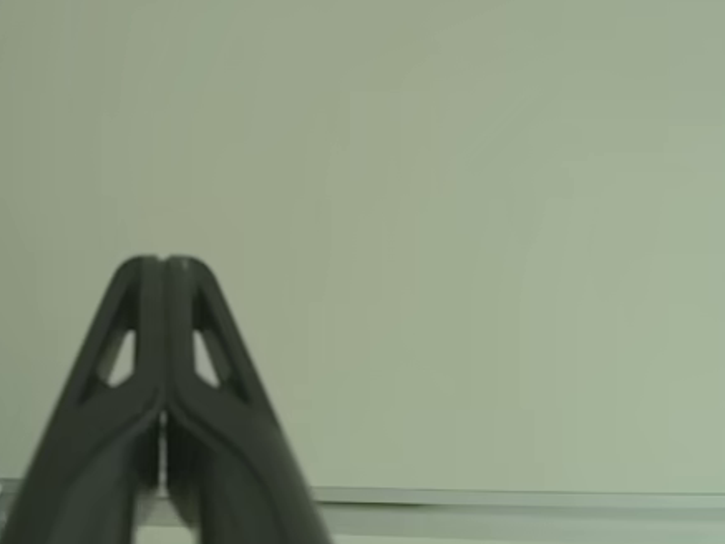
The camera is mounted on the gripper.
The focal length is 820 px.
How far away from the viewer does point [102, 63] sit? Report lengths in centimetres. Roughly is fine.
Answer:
56 cm.
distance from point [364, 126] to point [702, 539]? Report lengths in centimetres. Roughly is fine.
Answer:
62 cm.
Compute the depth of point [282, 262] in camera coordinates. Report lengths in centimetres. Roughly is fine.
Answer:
69 cm.
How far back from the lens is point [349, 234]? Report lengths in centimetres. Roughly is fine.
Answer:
68 cm.
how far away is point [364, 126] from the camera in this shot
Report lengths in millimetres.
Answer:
625 mm.
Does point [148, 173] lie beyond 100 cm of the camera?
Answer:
No.
